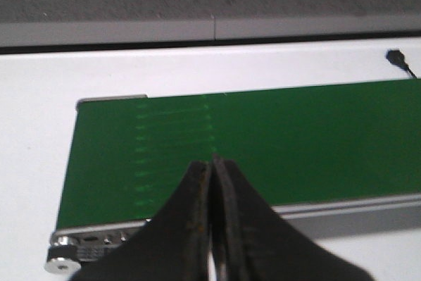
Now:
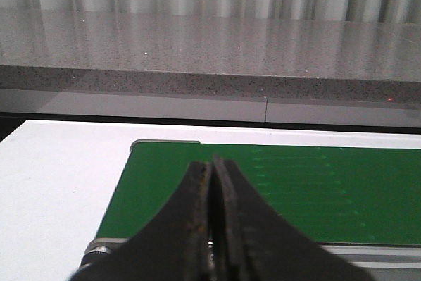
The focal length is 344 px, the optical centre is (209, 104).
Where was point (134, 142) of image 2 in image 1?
[79, 101]
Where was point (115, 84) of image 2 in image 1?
[45, 13]
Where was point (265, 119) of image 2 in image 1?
[214, 36]
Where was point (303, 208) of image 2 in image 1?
[245, 165]
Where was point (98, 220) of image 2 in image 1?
[59, 177]
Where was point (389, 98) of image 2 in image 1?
[336, 8]
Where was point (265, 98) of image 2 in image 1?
[213, 17]
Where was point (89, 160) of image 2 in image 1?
[36, 107]
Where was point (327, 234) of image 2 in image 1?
[264, 191]
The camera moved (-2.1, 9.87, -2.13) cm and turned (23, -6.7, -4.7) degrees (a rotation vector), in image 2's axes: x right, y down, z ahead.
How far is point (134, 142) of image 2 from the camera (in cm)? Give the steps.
Same point in image 1: (79, 101)
Lens distortion: small
Corrected for the turn = (79, 101) rotated by (-23, 6.7, 4.7) degrees = (111, 234)
Disparity in y = 234 - 142 = 92 px
Pixels from centre = 234 - 104 = 130 px
Depth = (focal length * move down - pixels from centre * move ahead) / disparity = (344 * 9.87 - 130 * (-2.13)) / 92 = (3395.28 - (-276.9)) / 92 = 3672.18 / 92 = 39.9 cm
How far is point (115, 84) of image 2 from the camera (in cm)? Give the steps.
Same point in image 1: (45, 13)
Lens distortion: small
Corrected for the turn = (45, 13) rotated by (-23, 6.7, 4.7) degrees = (98, 144)
Disparity in y = 144 - 84 = 60 px
Pixels from centre = 144 - 104 = 40 px
Depth = (focal length * move down - pixels from centre * move ahead) / disparity = (344 * 9.87 - 40 * (-2.13)) / 60 = (3395.28 - (-85.2)) / 60 = 3480.48 / 60 = 58.0 cm
